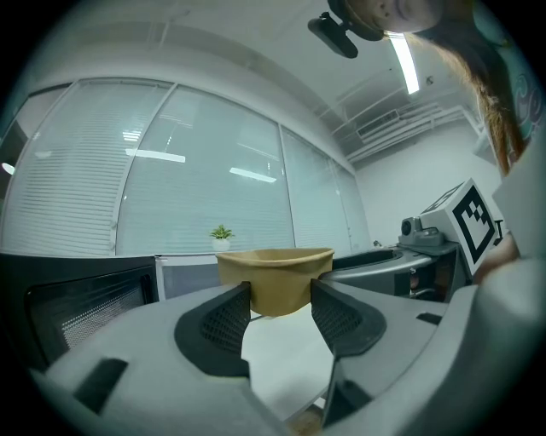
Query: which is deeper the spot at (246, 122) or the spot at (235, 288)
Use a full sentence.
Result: In terms of distance to the camera, between the spot at (246, 122) and the spot at (235, 288) the larger belongs to the spot at (246, 122).
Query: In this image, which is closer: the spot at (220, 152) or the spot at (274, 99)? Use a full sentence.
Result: In the comparison between the spot at (220, 152) and the spot at (274, 99), the closer to the camera is the spot at (220, 152).
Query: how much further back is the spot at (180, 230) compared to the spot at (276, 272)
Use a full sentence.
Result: The difference in camera distance, the spot at (180, 230) minus the spot at (276, 272), is 0.463 m.
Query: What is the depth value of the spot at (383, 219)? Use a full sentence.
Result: Looking through the camera, the spot at (383, 219) is about 2.164 m away.
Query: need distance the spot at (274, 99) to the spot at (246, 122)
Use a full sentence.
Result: The distance of the spot at (274, 99) from the spot at (246, 122) is about 0.858 m.
